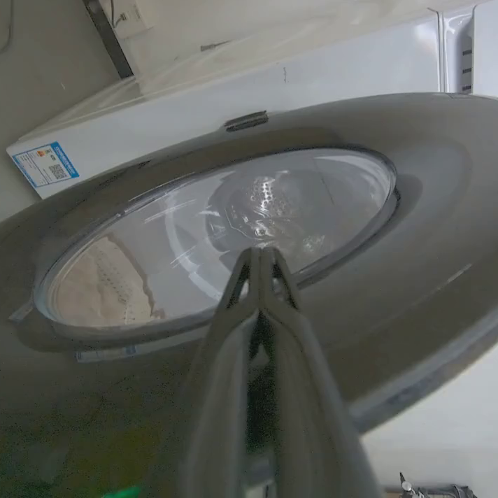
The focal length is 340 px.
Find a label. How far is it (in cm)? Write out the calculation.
Pixel: (43, 164)
Opposite edges: (39, 147), (50, 183)
Apparent size = √((50 − 39)² + (183 − 147)²) = 38 px
True size ≈ 6.7 cm
Depth = focal length × true size / apparent size = 340 × 6.7 / 38 = 59.9 cm
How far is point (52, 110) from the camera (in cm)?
72.6
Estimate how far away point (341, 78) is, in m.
0.502
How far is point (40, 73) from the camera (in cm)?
70.8
